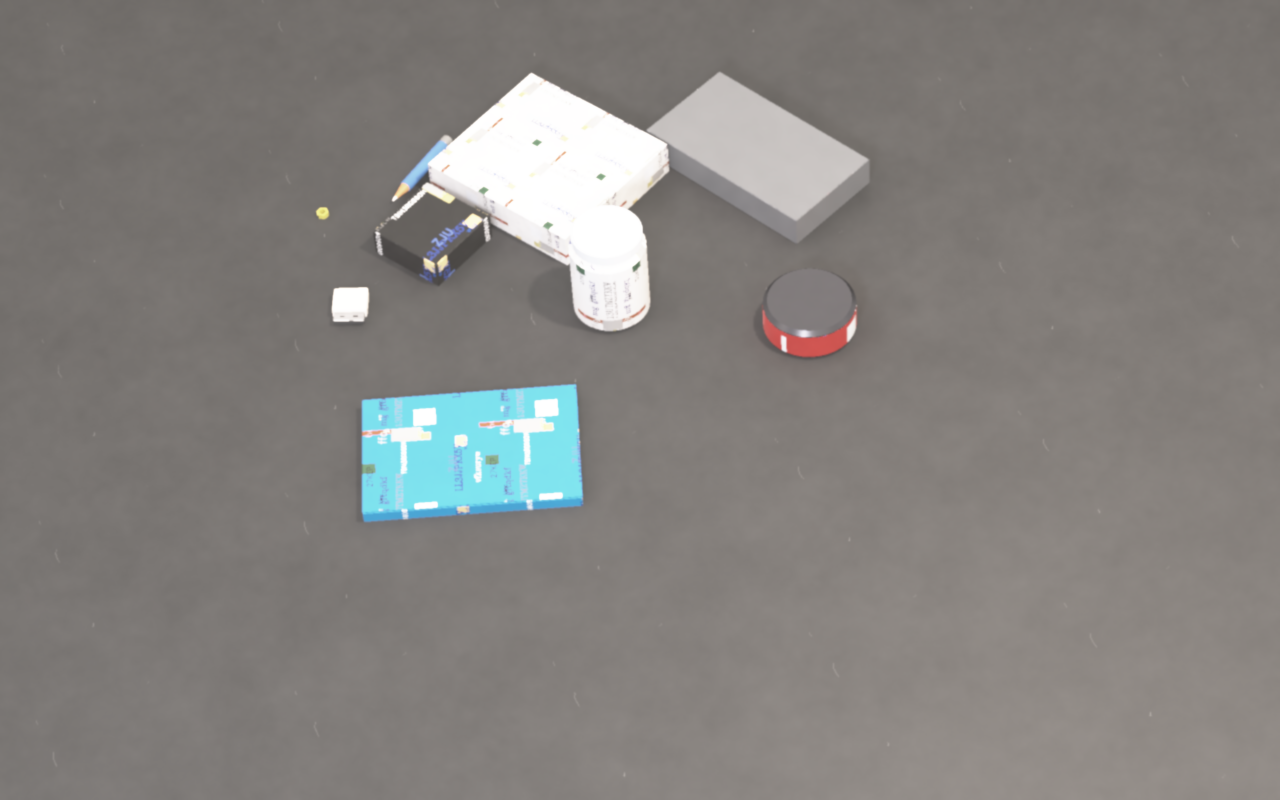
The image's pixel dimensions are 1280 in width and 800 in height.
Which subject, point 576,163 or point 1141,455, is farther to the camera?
point 576,163

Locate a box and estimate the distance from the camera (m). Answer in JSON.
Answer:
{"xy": [547, 164], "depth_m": 3.186}

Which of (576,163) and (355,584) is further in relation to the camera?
(576,163)

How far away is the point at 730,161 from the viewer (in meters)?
3.183

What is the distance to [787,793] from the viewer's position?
2746 mm

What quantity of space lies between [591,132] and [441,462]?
406mm

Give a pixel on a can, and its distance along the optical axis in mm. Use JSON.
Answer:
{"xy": [809, 312], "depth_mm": 3047}

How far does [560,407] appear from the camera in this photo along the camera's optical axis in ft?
9.899

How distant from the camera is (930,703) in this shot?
279.8 cm

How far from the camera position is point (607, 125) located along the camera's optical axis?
3.217m

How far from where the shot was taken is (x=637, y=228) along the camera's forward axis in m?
3.034

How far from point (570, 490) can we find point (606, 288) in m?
0.202

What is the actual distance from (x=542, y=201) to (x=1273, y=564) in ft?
2.498

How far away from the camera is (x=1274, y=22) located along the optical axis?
10.891ft

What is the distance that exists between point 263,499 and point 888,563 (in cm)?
55.3

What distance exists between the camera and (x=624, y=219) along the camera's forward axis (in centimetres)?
304.2

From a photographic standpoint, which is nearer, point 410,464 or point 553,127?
point 410,464

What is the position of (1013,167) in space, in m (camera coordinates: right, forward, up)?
(0.354, 3.205, 0.220)

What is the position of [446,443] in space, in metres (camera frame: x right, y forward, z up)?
(-0.172, 2.996, -0.039)
